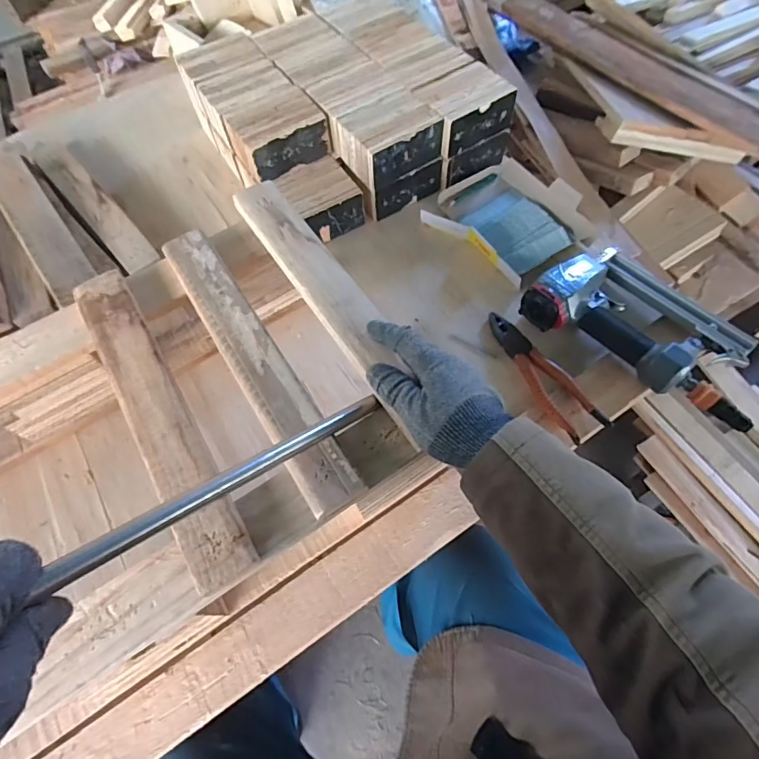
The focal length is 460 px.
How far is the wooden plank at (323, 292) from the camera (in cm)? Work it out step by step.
Endpoints: (251, 187), (383, 360)
Physical size ≈ 22.3 cm
Size in pixels = √((383 - 251)² + (360 - 187)²) = 218 px
Depth = focal length × physical size / size in pixels = 460 × 22.3 / 218 = 47.1 cm
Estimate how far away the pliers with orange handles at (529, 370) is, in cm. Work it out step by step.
Endpoints: (501, 316), (604, 426)
Physical size ≈ 17.9 cm
Size in pixels = √((604 - 501)² + (426 - 316)²) = 151 px
Depth = focal length × physical size / size in pixels = 460 × 17.9 / 151 = 54.5 cm
